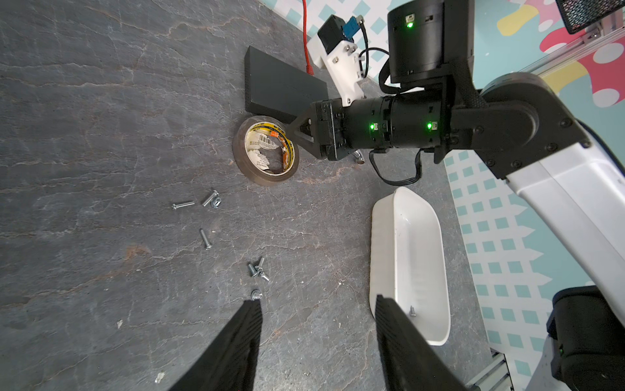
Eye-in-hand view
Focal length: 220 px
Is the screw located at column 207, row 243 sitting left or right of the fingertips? left
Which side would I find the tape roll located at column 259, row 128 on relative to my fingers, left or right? left
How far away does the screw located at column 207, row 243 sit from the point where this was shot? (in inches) 10.0
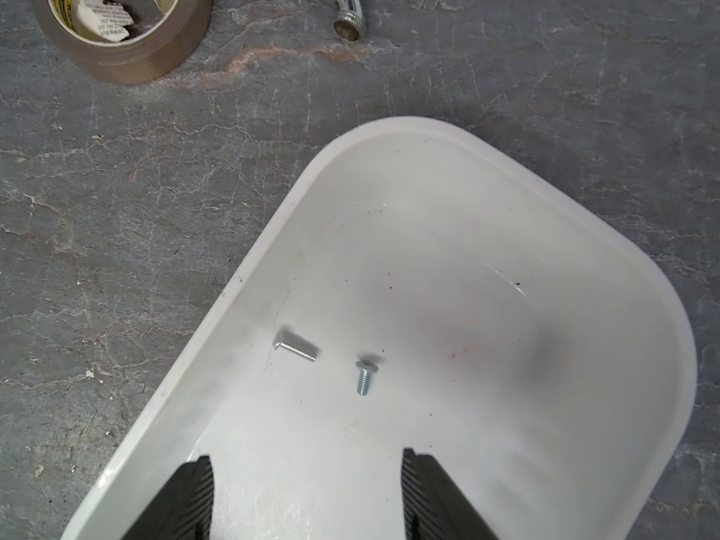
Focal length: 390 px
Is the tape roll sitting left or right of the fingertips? left
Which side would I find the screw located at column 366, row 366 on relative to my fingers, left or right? right
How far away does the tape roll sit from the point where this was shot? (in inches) 8.4
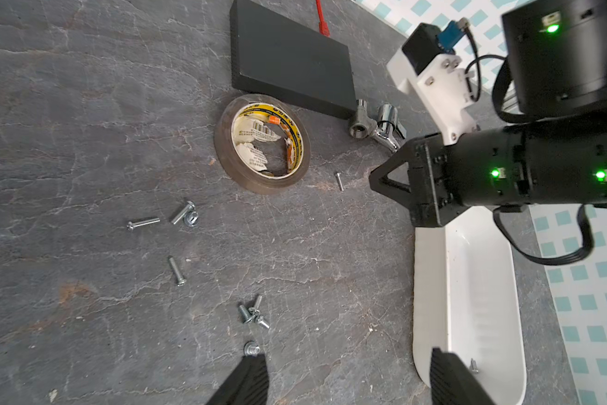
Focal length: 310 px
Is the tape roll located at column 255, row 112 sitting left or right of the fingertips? left
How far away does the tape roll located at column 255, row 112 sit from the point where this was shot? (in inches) 13.0
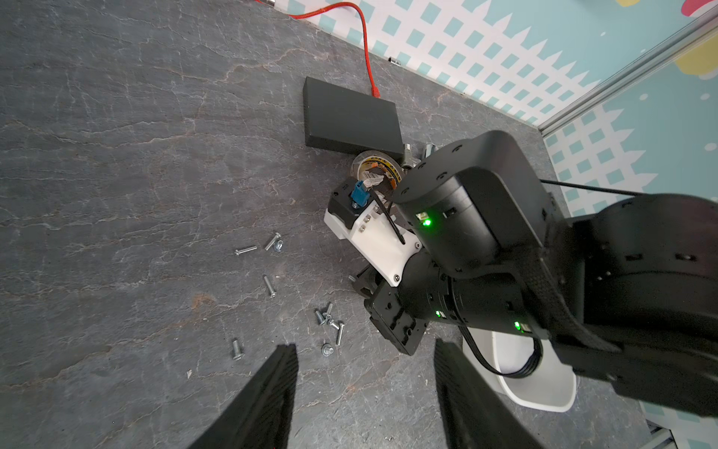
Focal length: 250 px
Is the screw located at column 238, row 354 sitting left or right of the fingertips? left
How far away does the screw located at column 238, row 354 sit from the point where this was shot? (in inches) 9.4
